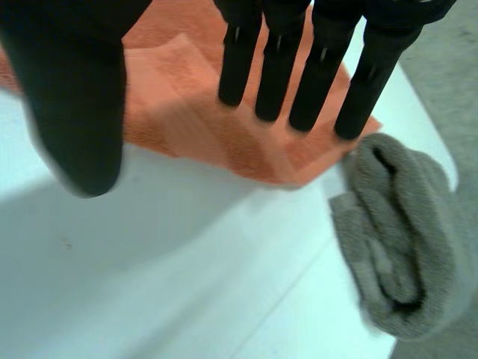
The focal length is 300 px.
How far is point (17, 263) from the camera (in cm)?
14.8
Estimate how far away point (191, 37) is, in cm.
26.8
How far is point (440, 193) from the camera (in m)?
0.284
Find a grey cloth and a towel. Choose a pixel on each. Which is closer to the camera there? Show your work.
Grey cloth: pixel (403, 232), depth ≈ 27.1 cm
Towel: pixel (187, 98), depth ≈ 24.4 cm
Depths: 24.4 < 27.1
Closer to the camera: towel
